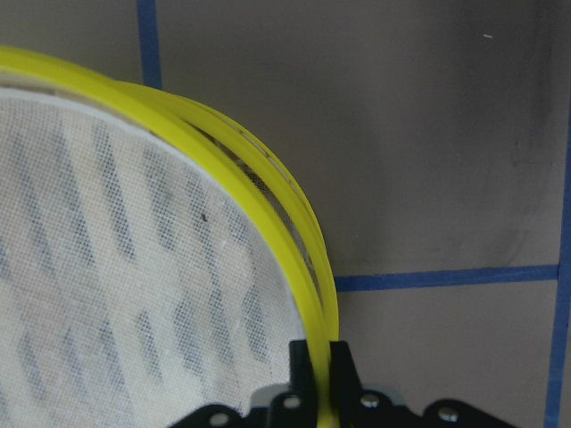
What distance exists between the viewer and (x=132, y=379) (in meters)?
0.173

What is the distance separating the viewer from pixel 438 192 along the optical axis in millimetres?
243

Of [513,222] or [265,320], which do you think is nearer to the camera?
[265,320]

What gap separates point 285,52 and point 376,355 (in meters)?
0.190

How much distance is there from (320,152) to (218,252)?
0.341ft

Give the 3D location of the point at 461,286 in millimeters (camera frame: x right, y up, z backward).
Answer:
(107, -45, -255)

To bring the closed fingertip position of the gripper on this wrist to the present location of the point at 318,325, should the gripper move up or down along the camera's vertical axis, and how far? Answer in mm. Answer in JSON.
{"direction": "up", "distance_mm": 23}

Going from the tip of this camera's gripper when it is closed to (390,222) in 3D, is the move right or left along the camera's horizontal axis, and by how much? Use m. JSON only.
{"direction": "right", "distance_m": 0.049}

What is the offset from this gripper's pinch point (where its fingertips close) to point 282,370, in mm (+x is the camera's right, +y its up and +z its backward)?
(-14, -5, -5)

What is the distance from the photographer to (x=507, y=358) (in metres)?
0.265

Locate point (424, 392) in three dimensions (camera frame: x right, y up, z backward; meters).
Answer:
(0.088, -0.115, -0.268)

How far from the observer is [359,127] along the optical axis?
235 mm

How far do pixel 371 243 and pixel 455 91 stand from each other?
98 millimetres

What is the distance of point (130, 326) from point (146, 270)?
26 millimetres

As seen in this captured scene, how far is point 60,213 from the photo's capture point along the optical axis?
156 millimetres

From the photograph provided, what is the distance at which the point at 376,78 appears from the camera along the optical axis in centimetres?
23.0

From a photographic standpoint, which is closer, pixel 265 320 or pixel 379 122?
pixel 265 320

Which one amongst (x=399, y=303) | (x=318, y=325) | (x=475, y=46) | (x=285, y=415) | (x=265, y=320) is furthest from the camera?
(x=399, y=303)

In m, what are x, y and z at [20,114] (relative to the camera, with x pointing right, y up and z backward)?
(-0.091, 0.034, -0.140)

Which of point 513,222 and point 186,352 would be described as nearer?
point 186,352

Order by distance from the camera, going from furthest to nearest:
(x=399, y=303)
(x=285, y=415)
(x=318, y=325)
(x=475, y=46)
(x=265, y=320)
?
1. (x=399, y=303)
2. (x=475, y=46)
3. (x=265, y=320)
4. (x=318, y=325)
5. (x=285, y=415)

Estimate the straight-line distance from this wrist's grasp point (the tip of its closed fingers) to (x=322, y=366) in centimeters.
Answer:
2.7

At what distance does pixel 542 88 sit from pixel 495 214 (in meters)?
0.075

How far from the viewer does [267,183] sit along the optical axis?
139 mm

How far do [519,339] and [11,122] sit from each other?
293mm

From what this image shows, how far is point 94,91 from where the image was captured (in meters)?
0.121

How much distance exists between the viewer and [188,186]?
150 mm
